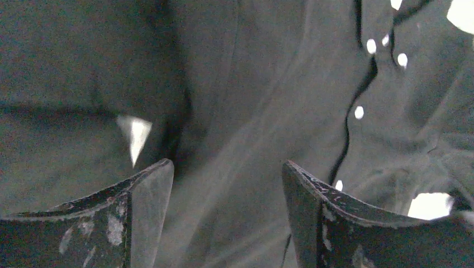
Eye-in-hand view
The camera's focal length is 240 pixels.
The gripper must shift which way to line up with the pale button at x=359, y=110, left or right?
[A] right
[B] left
[A]
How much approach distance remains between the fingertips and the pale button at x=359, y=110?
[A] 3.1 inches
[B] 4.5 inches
[B]
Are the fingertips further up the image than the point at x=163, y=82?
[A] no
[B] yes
[A]
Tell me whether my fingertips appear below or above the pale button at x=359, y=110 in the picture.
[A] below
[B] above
[A]
